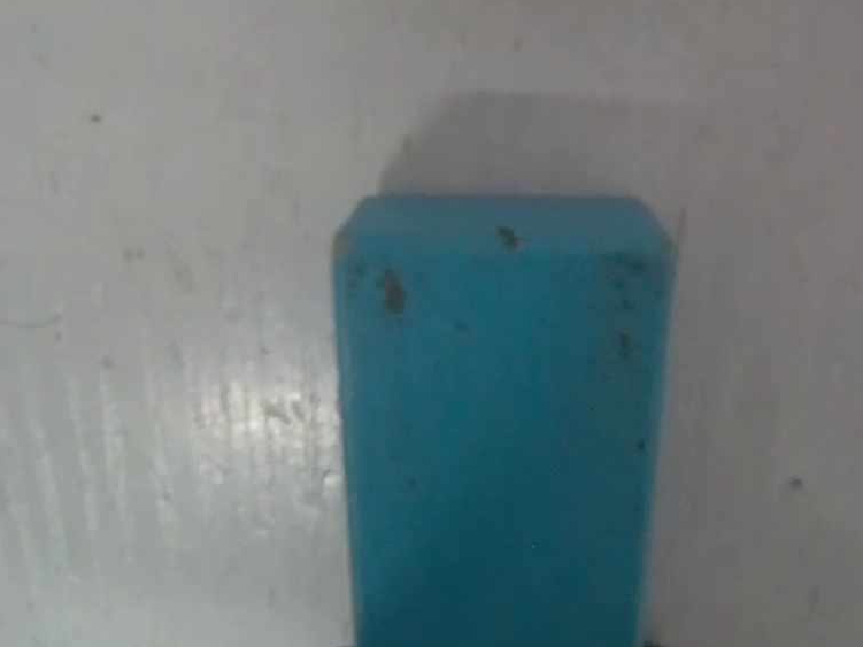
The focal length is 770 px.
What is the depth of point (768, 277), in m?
0.077
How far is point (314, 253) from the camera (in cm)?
7.9
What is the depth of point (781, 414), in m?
0.081
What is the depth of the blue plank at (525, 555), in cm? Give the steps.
Physical size ≈ 2.7 cm
Endpoints: (352, 555), (645, 555)
Apparent size = 645 − 352 = 293 px
Distance from the camera = focal length × physical size / apparent size = 770 × 2.7 / 293 = 7.1 cm
